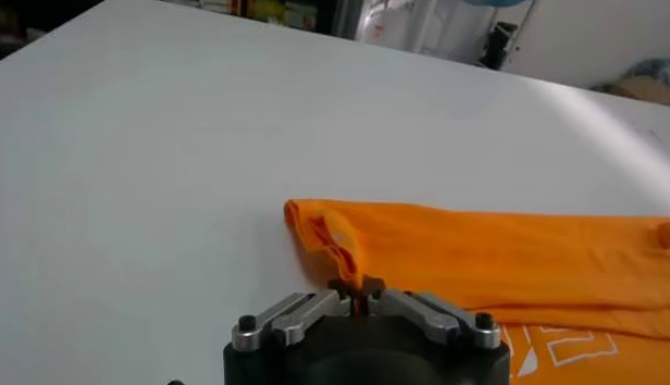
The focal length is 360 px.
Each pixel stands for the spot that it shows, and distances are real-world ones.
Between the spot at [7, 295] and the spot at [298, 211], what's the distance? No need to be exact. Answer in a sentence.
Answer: In the real scene, the spot at [7, 295] and the spot at [298, 211] are separated by 0.17 meters, point to point.
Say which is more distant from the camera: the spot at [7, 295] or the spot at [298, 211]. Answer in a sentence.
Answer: Comparing the spot at [7, 295] with the spot at [298, 211], the object at greater depth is the spot at [298, 211].
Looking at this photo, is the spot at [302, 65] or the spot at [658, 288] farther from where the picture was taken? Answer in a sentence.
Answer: In this photo, of the spot at [302, 65] and the spot at [658, 288], the more distant one is the spot at [302, 65].
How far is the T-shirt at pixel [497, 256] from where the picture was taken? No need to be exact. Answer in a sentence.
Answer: The camera depth at the T-shirt at pixel [497, 256] is 0.29 meters.
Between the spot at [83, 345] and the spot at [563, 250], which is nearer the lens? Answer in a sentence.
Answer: In the comparison between the spot at [563, 250] and the spot at [83, 345], the closer to the camera is the spot at [83, 345].
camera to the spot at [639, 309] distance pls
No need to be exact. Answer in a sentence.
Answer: The distance between the lens and the spot at [639, 309] is 0.28 meters.
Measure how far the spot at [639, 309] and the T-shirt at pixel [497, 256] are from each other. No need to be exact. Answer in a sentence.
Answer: The straight-line distance between the spot at [639, 309] and the T-shirt at pixel [497, 256] is 0.11 meters.
